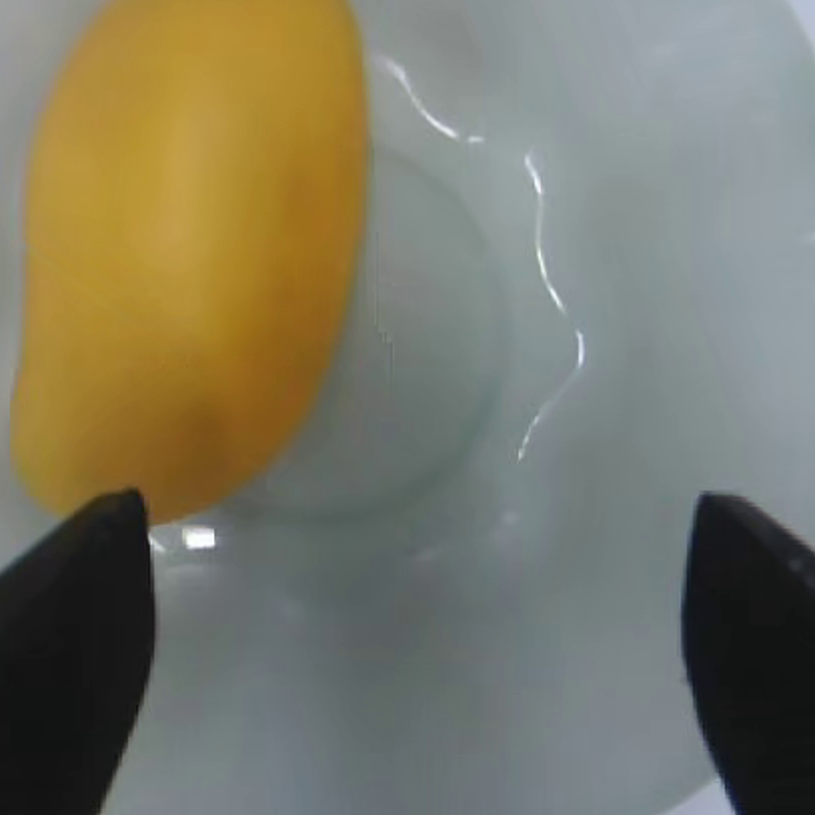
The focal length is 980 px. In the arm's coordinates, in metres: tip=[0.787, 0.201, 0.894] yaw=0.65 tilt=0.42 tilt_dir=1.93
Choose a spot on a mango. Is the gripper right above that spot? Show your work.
Mango: at (197, 191)
Going straight down, the gripper lands at: (349, 470)
Gap right in the image ~ -0.032 m
Gap up in the image ~ 0.056 m
Image right, in the arm's axes = (cos(yaw), sin(yaw)) = (cos(0.65), sin(0.65)) = (0.796, 0.605)
Image up, in the arm's axes = (-sin(yaw), cos(yaw)) = (-0.605, 0.796)
Move = gap right * image right + gap up * image up = -0.032 * (0.796, 0.605) + 0.056 * (-0.605, 0.796) = (-0.059, 0.025) m
Goal = tip + move = (0.787, 0.201) + (-0.059, 0.025) = (0.728, 0.226) m
Length of the move = sqrt((-0.059)**2 + 0.025**2) = 0.064 m
Lined up (within 0.02 m)? 0.064 >= 0.02, so no
